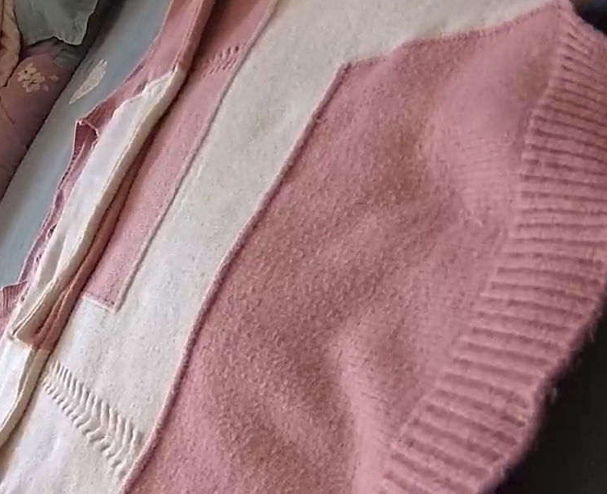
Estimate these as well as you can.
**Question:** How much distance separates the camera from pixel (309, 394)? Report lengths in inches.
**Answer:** About 7.6 inches.

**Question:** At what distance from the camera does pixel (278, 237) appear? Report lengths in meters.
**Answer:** Approximately 0.250 meters.

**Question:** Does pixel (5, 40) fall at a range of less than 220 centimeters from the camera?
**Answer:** yes

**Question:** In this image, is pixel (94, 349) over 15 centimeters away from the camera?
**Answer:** yes

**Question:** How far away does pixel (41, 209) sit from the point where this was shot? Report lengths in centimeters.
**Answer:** Close to 64.6 centimeters.

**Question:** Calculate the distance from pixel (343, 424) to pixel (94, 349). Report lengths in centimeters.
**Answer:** About 20.4 centimeters apart.

